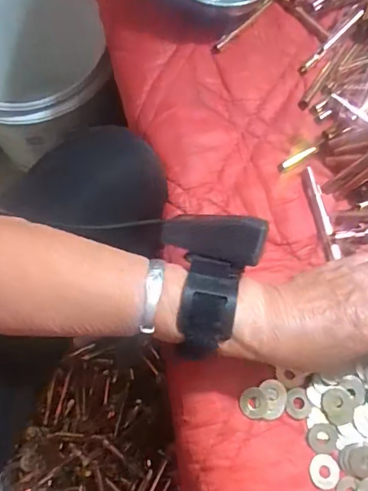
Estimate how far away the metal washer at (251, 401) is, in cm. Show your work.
Edges: (254, 386), (253, 420)
Real size ≈ 2.5 cm
Apparent size = √((254 − 253)² + (420 − 386)²) = 34 px
Focal length ≈ 440 px
Depth = focal length × real size ÷ apparent size = 440 × 2.5 ÷ 34 = 32.4 cm
